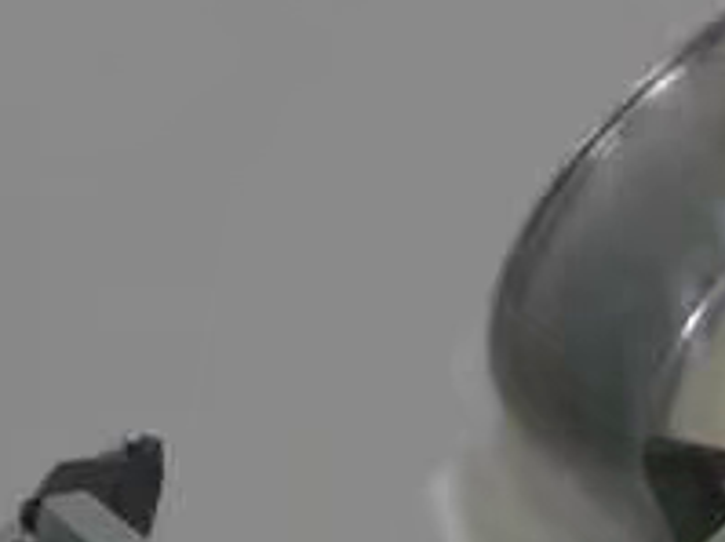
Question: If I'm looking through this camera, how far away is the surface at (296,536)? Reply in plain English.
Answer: The surface at (296,536) appears at a camera distance of 64 centimetres.

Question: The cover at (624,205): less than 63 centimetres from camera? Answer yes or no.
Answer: yes

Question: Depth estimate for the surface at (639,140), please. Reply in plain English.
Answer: Measured from the camera, the surface at (639,140) is 38 centimetres away.

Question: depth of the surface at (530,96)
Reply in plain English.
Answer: Measured from the camera, the surface at (530,96) is 58 centimetres away.

